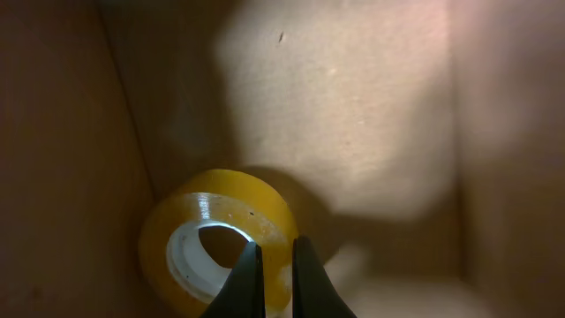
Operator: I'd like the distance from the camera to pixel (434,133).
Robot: It's 11.9 centimeters away.
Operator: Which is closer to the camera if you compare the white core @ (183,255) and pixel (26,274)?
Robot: I'd say pixel (26,274).
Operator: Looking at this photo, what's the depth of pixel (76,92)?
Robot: Approximately 9.0 centimeters.
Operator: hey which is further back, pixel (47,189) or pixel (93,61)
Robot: Pixel (93,61) is further away.
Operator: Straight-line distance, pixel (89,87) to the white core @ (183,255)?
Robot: About 7.0 centimeters apart.
